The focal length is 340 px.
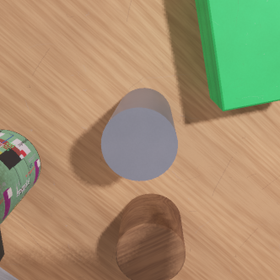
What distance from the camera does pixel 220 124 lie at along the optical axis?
249 mm

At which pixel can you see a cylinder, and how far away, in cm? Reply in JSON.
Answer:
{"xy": [140, 136], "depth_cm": 17.5}

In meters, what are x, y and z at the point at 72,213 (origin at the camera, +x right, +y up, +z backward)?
(-0.054, -0.059, -0.275)

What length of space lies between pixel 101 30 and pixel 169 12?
4.9 cm

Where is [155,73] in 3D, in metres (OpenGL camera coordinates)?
(0.011, 0.047, -0.240)

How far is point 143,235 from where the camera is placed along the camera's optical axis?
0.223 meters

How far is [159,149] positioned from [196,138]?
83mm

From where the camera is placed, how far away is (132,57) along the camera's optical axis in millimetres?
238

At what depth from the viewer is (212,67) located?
0.661 ft

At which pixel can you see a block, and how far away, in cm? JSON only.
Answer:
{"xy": [257, 42], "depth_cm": 18.2}

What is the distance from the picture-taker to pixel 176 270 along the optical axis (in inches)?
9.04

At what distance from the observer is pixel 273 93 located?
190mm

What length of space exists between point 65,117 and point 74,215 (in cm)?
8.1

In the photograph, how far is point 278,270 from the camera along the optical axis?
0.282 m

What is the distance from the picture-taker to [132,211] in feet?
0.809
